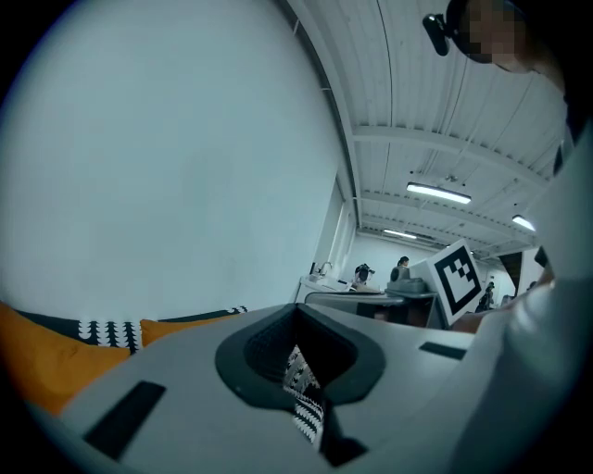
Between the spot at pixel 354,160 and the spot at pixel 300,271, the object deeper in the scene is the spot at pixel 354,160.
In the real scene, the spot at pixel 354,160 and the spot at pixel 387,195 are separated by 5.2ft, point to point.
The spot at pixel 387,195 is at a depth of 9.6ft.
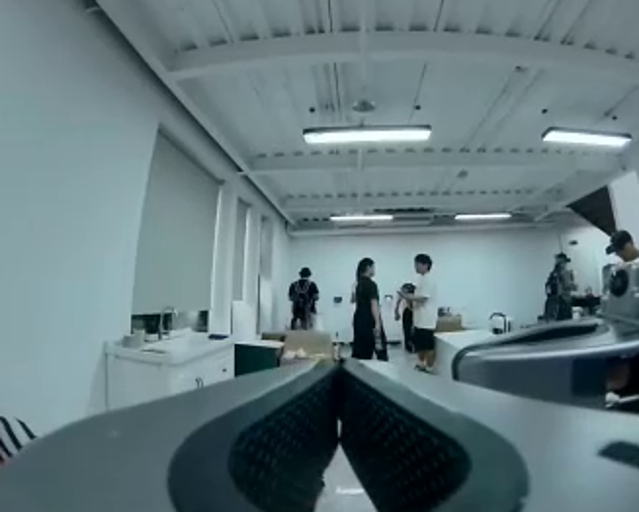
Between the spot at pixel 356,243 and the spot at pixel 147,339, the object deeper in the scene is the spot at pixel 356,243.
In the real scene, the spot at pixel 104,178 and the spot at pixel 499,264 are separated by 18.0ft, point to point.
The spot at pixel 104,178 is at a depth of 5.3ft.
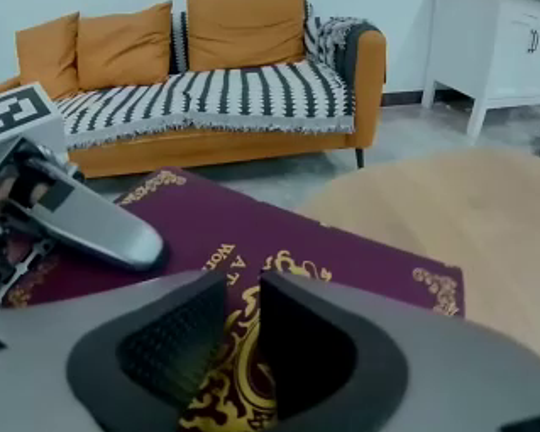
Between the spot at pixel 207,2 and the spot at pixel 449,55, the object deeper in the scene is the spot at pixel 449,55.
In the real scene, the spot at pixel 449,55 and the spot at pixel 207,2 are separated by 4.4ft, point to point.
The spot at pixel 121,182 is at a depth of 3.2ft.
